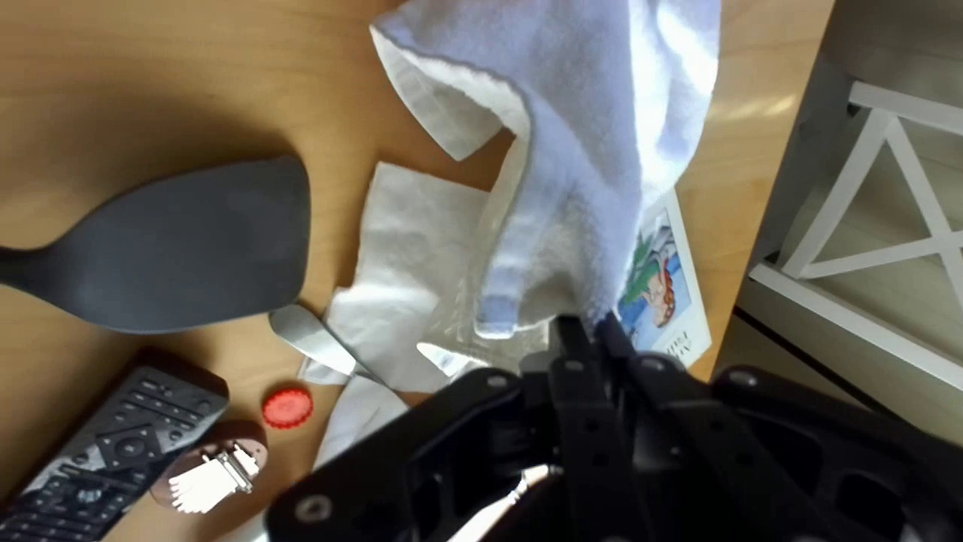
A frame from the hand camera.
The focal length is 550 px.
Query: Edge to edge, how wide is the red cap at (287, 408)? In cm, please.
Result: Around 3.3 centimetres.
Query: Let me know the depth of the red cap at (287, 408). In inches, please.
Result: Around 14.4 inches.
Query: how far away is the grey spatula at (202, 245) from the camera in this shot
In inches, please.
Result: Around 10.7 inches.
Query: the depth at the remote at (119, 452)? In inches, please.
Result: Around 11.9 inches.
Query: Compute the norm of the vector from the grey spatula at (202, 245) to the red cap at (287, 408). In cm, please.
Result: Around 13.9 centimetres.
